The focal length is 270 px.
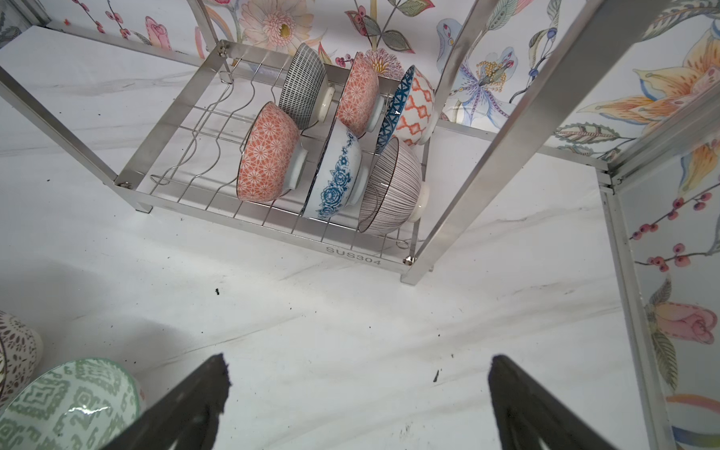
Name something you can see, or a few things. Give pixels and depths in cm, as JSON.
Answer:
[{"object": "green geometric bowl", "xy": [61, 409], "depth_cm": 25.7}, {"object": "dish rack", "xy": [352, 256], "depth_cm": 31.3}]

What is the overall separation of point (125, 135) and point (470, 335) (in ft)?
1.924

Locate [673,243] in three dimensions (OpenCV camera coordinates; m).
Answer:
(0.460, 0.025, 0.401)

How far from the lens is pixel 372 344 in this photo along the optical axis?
0.326m

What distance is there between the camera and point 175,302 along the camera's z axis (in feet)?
1.070

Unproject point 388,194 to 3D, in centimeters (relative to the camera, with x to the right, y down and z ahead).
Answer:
(2.8, -2.9, 26.7)

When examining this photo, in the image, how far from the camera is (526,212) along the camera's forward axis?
419 millimetres

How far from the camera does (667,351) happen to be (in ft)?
1.251

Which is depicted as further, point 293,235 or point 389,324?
point 389,324

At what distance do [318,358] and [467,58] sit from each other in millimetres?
475

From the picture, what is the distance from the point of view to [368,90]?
336 millimetres

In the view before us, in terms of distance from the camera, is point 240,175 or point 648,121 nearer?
point 240,175

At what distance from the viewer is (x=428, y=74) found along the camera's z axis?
47.0 cm

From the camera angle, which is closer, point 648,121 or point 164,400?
point 164,400

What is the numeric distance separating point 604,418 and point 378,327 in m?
0.268

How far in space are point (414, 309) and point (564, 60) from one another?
0.953ft

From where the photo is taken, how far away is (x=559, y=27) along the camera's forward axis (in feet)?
1.211

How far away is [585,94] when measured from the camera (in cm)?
11.3
